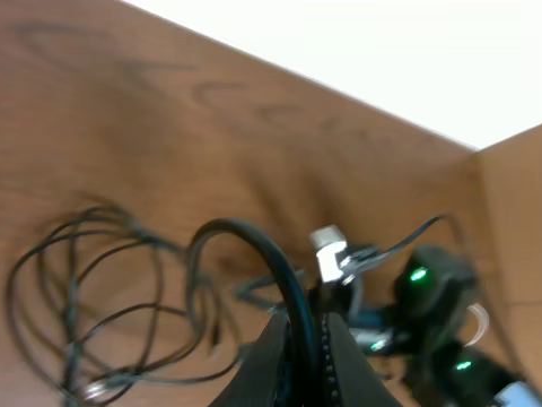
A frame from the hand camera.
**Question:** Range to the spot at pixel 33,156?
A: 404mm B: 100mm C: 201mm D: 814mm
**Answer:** A

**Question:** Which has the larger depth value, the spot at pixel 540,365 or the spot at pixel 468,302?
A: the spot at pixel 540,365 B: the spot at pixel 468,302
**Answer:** A

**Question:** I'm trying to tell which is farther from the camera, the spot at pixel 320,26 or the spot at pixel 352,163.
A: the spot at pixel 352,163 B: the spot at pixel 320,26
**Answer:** A

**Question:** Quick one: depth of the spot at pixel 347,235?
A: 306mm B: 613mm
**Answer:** B

